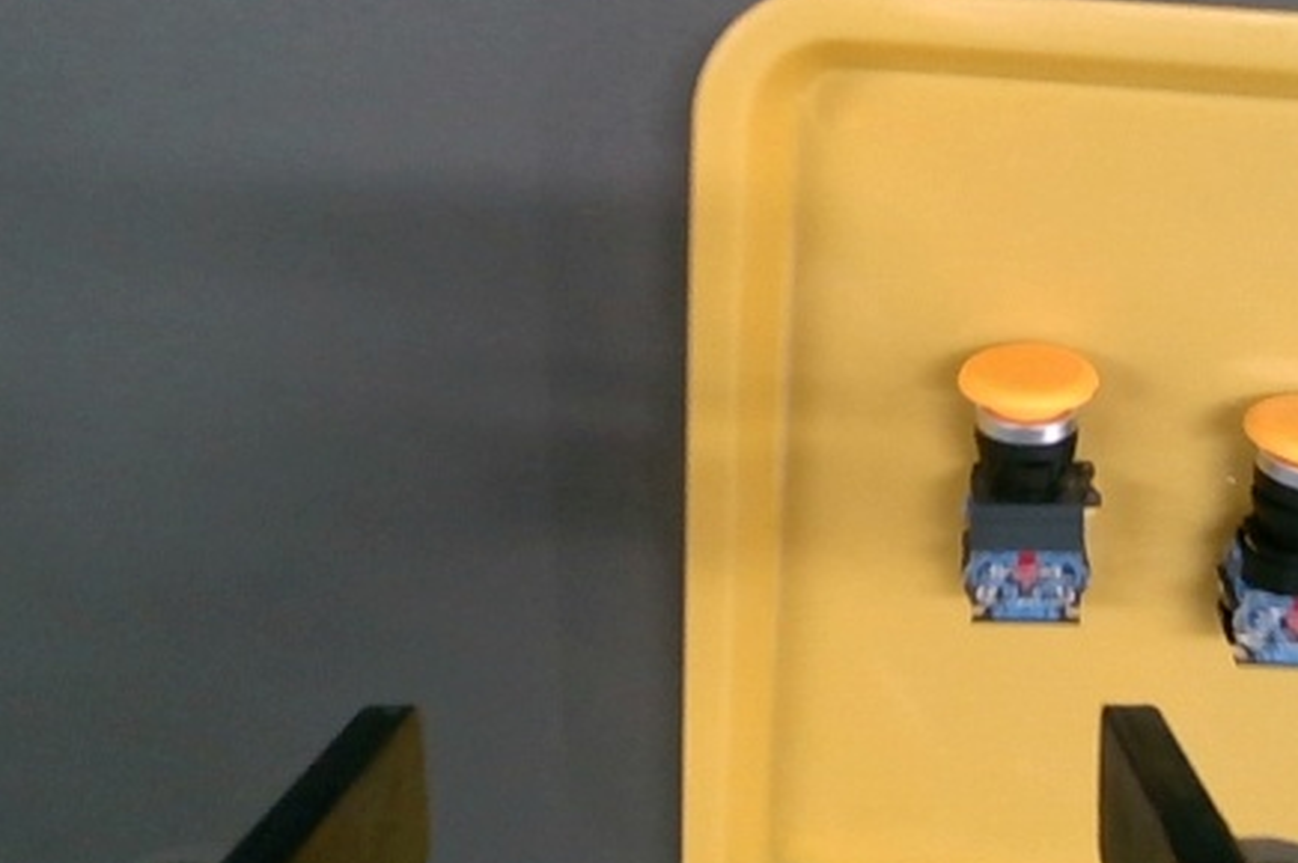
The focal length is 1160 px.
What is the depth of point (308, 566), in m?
0.402
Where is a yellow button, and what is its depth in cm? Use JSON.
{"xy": [1028, 382], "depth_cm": 31.6}
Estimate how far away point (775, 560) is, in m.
0.372
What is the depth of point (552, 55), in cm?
33.8
